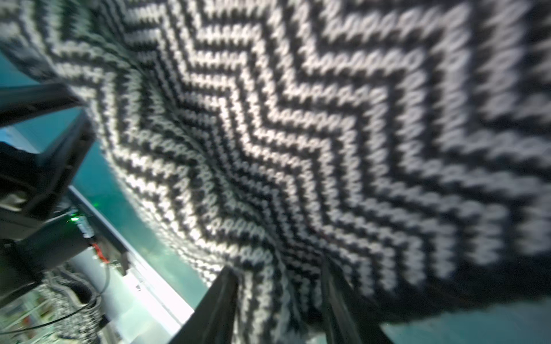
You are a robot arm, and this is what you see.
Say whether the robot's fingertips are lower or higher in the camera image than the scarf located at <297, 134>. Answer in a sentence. The robot's fingertips are lower in the camera image.
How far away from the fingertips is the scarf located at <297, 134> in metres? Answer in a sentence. It's 0.064 m.
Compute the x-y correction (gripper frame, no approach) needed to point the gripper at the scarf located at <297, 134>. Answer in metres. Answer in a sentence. The gripper should go 0.004 m right and 0.062 m up.
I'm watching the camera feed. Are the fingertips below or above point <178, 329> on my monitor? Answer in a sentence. In the picture, the fingertips are above point <178, 329>.
